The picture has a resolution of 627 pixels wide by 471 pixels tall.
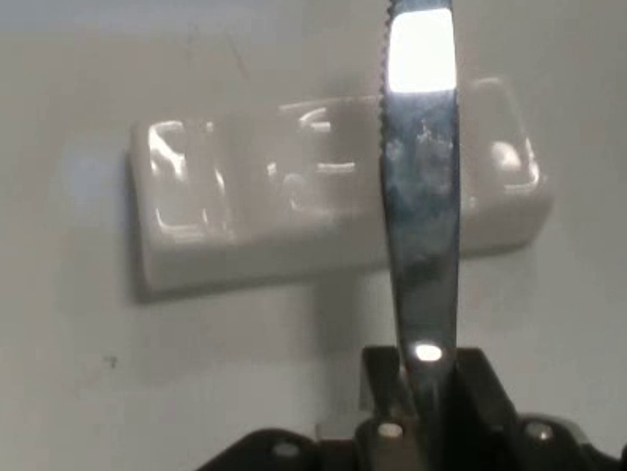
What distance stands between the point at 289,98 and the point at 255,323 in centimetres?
6.3

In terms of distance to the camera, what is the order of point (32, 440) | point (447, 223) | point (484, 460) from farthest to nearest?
point (32, 440), point (447, 223), point (484, 460)

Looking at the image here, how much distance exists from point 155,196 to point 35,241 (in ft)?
0.11

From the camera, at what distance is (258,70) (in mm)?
256

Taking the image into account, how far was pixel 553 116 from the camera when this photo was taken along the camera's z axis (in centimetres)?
26.0

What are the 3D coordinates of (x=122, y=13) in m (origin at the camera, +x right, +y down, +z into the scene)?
(-0.052, -0.060, 0.258)

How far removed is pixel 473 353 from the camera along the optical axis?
17.5 centimetres

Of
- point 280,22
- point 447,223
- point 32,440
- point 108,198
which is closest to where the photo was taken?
point 447,223

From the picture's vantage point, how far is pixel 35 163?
238mm

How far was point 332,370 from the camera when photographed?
226mm

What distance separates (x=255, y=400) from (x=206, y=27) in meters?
0.10

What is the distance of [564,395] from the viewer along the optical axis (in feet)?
0.76

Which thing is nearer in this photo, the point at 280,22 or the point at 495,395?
the point at 495,395

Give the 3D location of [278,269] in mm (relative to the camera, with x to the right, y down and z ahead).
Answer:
(-8, 8, 230)

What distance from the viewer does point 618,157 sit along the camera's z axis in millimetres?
257

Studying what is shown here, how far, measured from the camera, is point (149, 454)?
0.21 m

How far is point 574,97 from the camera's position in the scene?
263mm

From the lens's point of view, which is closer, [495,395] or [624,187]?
[495,395]

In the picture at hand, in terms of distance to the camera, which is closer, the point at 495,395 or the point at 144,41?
the point at 495,395

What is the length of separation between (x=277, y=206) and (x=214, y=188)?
16 millimetres

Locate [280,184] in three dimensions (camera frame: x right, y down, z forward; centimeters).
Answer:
(-0.8, -1.2, 22.3)

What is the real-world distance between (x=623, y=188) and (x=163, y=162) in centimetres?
11.9

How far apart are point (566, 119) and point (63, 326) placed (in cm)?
14.1
